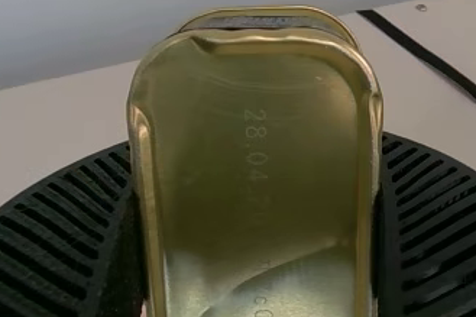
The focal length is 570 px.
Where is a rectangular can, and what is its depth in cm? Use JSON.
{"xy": [255, 106], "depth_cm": 10.4}
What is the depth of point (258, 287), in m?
0.113
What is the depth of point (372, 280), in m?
0.113
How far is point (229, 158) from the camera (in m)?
0.107
